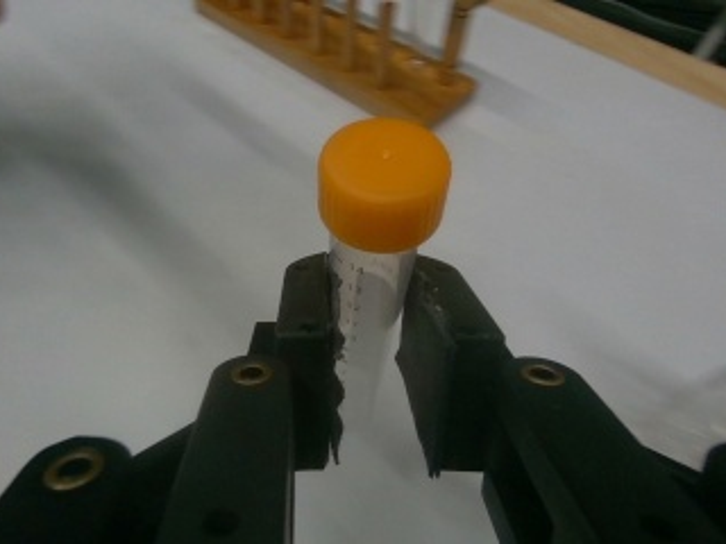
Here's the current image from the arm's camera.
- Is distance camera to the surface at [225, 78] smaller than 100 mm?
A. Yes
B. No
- B
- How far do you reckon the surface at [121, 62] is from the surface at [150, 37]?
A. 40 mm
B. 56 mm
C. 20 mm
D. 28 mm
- A
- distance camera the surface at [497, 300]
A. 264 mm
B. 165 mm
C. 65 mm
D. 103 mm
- A
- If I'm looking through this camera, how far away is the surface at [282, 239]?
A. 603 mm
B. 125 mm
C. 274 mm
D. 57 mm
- C
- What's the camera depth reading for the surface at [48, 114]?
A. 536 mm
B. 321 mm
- B
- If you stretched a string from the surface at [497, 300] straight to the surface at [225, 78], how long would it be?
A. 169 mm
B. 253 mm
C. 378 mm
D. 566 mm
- B
